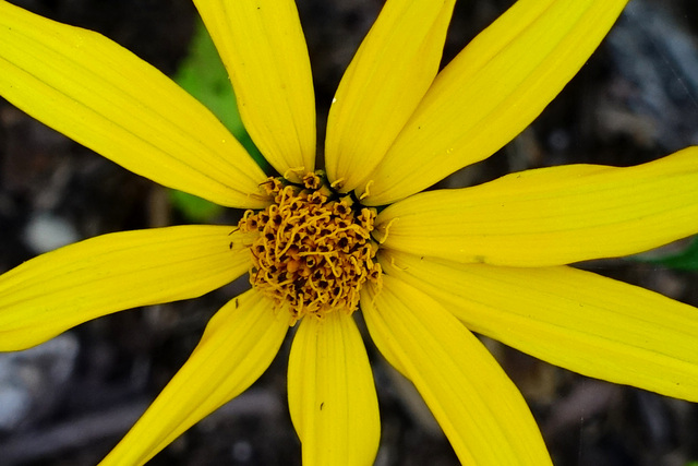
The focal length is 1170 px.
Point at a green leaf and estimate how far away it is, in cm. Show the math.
Position in the image: (218, 102)
Edge pixels: (199, 19), (212, 217)
Size in the image = sqrt((212 - 199)**2 + (217 - 19)**2) = 198 px
Physical size ~ 2.2 cm
Depth = focal length * physical size / size in the image = 1170 * 2.2 / 198 = 13.0 cm
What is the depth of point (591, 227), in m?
0.10
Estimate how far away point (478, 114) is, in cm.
9.7
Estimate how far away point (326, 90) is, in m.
0.14
